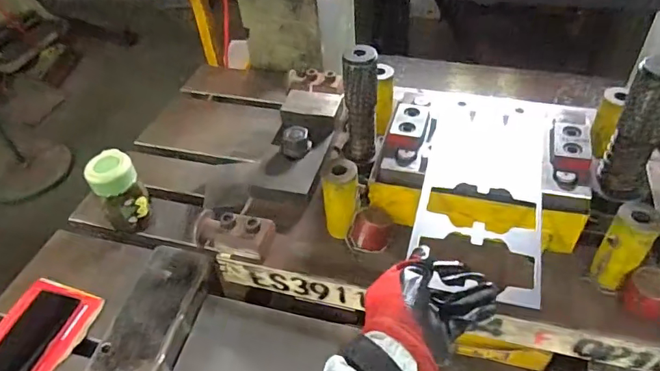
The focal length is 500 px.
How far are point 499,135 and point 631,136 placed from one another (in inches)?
5.35

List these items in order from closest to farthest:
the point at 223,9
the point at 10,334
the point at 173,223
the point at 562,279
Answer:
the point at 562,279
the point at 10,334
the point at 173,223
the point at 223,9

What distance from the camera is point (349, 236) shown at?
586 mm

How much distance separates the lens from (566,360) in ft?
1.98

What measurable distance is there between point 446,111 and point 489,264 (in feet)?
0.64

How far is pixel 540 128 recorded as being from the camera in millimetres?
587

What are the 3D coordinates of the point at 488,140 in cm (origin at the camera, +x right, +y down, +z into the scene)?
(18.7, -5.3, 58.6)

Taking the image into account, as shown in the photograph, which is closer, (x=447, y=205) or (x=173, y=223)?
(x=447, y=205)

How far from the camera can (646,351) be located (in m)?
0.48

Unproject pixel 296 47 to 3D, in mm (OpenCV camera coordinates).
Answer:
(-70, -292, 1064)

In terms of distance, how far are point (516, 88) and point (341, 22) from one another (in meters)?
0.52

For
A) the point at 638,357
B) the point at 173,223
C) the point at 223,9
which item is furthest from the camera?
the point at 223,9

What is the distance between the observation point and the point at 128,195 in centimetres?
76.3

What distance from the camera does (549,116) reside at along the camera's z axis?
23.73 inches

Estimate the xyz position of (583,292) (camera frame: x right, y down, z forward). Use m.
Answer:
(0.276, 0.117, 0.536)

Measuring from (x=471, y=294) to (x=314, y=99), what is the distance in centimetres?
40.4

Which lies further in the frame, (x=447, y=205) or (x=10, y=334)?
(x=10, y=334)

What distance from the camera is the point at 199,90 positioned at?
110.2cm

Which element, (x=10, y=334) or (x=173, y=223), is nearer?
(x=10, y=334)

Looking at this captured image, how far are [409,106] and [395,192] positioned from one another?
0.382 ft

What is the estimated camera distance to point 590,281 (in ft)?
1.76

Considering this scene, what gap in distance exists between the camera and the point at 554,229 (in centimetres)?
54.1

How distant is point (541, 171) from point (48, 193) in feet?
8.19
